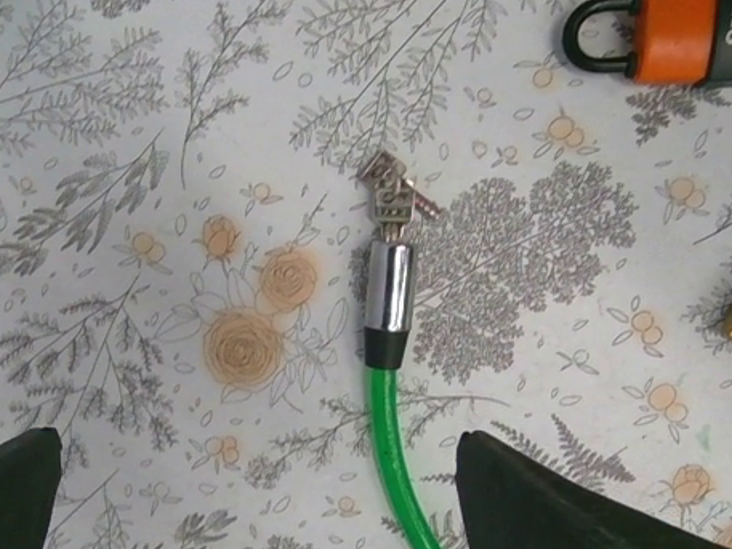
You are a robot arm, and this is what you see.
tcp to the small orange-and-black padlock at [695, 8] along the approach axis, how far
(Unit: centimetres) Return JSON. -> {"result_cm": 20.4}
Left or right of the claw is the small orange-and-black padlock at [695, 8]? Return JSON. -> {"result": "right"}
